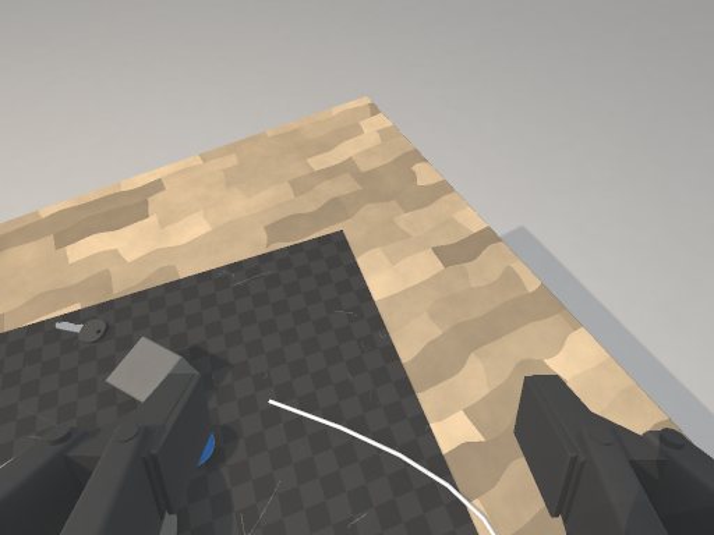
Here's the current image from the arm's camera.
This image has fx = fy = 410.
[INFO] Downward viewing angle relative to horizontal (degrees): 56°
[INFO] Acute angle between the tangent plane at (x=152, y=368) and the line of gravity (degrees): 90°
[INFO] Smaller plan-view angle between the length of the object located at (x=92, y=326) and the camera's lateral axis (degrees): 12°
